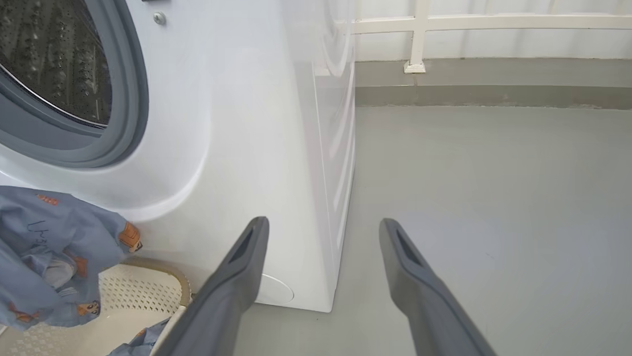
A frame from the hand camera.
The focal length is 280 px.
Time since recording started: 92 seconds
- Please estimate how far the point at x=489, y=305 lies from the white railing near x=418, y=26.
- 77.6cm
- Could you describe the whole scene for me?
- A white front-loading machine with a round opening stands on a smooth grey floor, with a light-coloured basket and blue patterned fabric beside it. A white railing runs along a low ledge in the background. Two dark gripper fingers reach in from the bottom of the view.
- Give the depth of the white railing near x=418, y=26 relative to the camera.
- 83.5cm
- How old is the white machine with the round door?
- I can't tell the machine's age from the photo.
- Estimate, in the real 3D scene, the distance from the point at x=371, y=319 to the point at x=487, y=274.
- 21.7cm
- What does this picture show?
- It shows a gripper's view of a white front-loading washer or dryer on a grey floor, with blue fabric and a basket next to it.
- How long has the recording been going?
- The recording has been going for 92 seconds.
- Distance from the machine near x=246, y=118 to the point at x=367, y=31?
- 79.7cm
